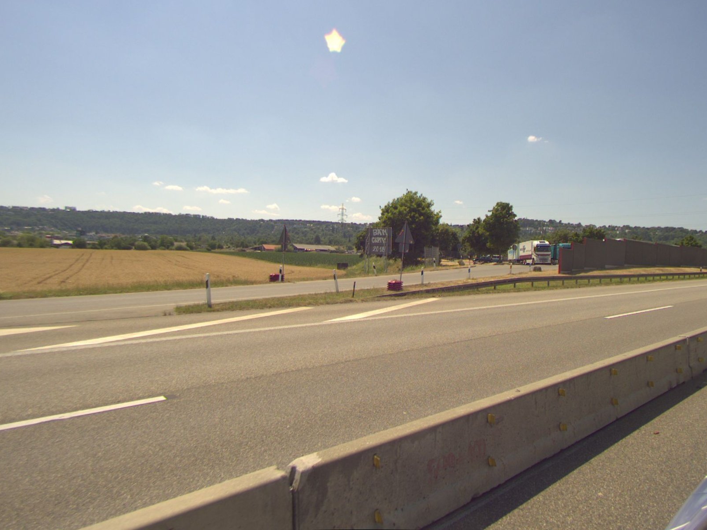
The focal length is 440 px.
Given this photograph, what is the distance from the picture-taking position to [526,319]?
11.6 metres

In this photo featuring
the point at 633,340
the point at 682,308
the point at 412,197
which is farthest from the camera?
the point at 412,197

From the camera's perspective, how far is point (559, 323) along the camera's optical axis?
10.8 metres

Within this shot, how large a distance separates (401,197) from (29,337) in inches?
1891

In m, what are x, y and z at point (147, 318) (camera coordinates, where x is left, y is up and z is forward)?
(5.29, -1.33, 11.51)

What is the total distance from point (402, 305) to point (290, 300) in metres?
4.06

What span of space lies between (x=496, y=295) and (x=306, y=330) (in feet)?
41.1

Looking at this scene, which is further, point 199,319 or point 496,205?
point 496,205

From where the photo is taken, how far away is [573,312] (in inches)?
531

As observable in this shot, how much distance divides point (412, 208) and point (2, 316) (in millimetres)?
43443

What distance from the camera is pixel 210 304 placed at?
14041mm

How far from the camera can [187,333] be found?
9.15 meters

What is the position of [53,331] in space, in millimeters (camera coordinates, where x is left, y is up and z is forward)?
(6357, -1344, 9553)

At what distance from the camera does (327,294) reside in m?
18.8

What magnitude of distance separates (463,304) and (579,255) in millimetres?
33427

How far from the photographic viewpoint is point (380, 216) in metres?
53.0

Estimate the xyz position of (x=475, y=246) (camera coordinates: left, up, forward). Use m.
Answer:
(-21.36, 3.09, 76.09)

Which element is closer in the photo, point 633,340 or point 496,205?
point 633,340

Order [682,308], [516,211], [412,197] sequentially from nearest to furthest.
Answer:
1. [682,308]
2. [412,197]
3. [516,211]

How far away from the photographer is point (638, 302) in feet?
54.2

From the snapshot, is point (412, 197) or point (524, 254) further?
point (524, 254)

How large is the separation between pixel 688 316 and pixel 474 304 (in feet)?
20.1

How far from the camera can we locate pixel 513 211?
63551mm
